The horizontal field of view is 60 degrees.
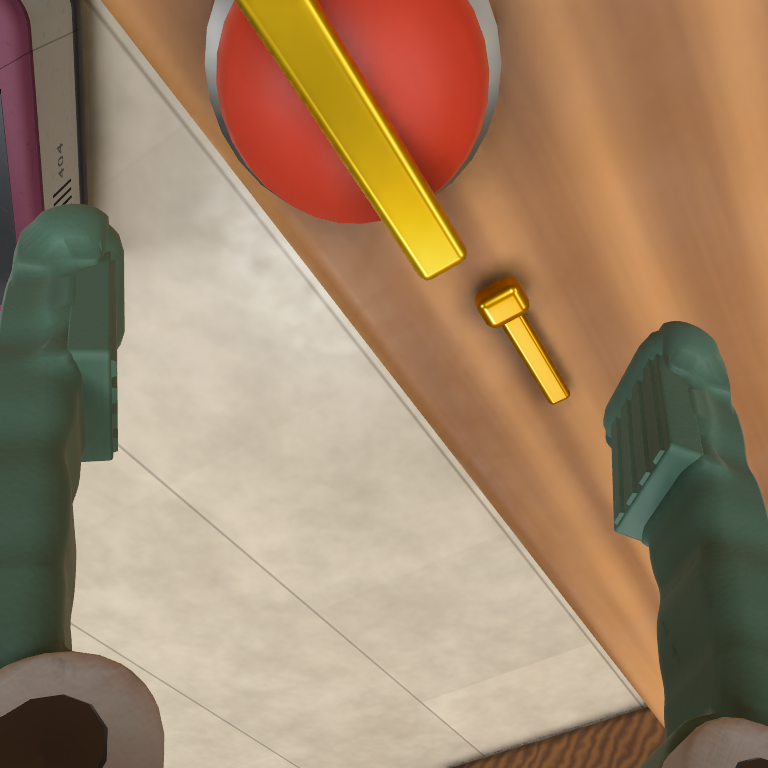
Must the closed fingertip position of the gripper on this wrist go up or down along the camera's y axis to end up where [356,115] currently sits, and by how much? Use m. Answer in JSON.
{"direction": "up", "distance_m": 0.056}

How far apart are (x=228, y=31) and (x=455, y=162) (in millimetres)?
71

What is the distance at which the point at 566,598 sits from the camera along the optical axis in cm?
45.1

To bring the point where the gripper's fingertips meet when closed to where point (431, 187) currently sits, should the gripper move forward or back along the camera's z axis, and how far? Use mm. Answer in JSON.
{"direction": "forward", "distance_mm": 60}

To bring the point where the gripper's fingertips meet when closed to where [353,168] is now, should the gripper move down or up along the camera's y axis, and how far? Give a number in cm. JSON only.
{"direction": "up", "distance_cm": 4.5}

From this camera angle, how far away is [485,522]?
154.4 cm

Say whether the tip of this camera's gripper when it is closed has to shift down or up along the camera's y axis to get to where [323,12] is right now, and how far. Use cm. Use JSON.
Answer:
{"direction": "up", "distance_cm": 7.6}

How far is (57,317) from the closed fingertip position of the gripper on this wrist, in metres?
0.06

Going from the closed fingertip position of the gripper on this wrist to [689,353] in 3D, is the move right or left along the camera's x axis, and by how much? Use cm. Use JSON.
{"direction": "right", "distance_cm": 5.7}

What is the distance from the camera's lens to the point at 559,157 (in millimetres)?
269

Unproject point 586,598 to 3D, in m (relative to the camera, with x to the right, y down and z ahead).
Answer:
(0.135, 0.143, 0.442)

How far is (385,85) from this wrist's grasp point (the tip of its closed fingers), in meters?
0.07

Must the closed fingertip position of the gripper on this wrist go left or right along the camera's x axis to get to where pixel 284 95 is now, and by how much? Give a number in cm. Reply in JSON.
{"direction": "left", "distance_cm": 2.6}

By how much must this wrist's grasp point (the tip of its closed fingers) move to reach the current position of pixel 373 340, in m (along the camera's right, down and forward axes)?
(-0.006, -0.009, 0.185)

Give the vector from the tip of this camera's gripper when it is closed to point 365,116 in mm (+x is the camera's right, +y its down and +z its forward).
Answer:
(-5, -56, 32)

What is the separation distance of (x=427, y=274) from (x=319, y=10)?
73 millimetres

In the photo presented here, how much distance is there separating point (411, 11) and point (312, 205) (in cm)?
5.8

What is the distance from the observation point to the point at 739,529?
0.314 ft

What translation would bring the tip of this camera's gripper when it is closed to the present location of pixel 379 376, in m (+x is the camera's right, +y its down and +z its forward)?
(-0.009, -0.003, 1.154)

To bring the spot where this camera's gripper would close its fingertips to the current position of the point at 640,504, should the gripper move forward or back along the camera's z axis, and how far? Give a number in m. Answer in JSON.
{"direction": "back", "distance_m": 0.023}
